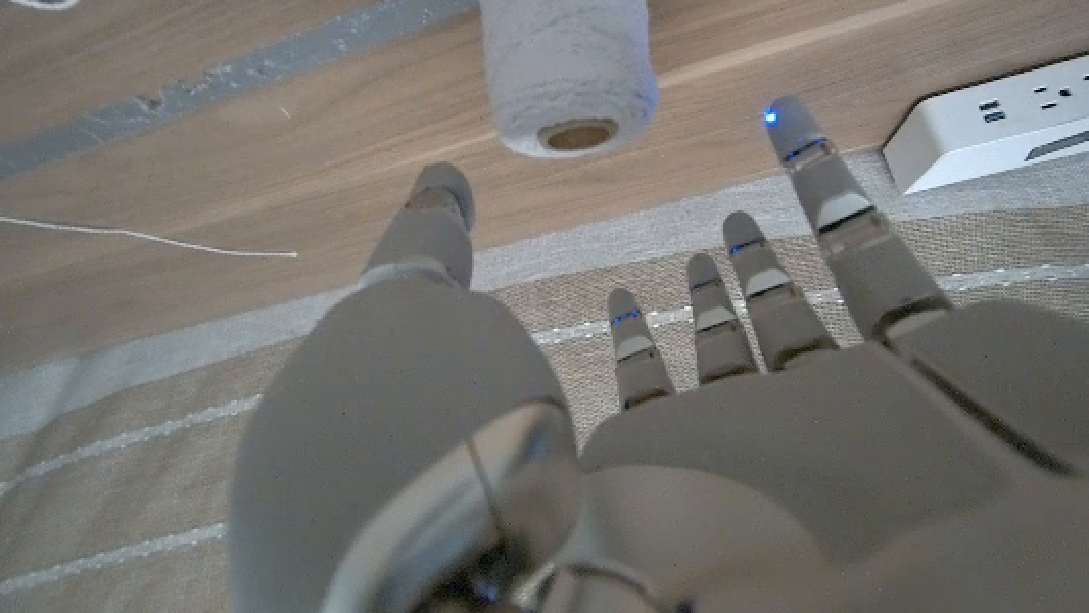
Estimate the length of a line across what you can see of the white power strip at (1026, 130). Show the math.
Real span ≈ 6.6 cm
Edge pixels: (1011, 75), (1035, 162)
Span in the image = √((1035 - 1011)² + (162 - 75)²) = 90 px
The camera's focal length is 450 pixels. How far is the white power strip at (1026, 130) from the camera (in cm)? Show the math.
Depth = focal length × real span / span in the image = 450 × 6.6 / 90 = 33.0 cm
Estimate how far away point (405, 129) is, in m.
0.28
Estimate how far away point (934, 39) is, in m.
0.28
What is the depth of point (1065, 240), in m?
0.33
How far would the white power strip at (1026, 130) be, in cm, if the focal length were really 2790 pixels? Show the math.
Depth = focal length × real span / span in the image = 2790 × 6.6 / 90 = 204.6 cm
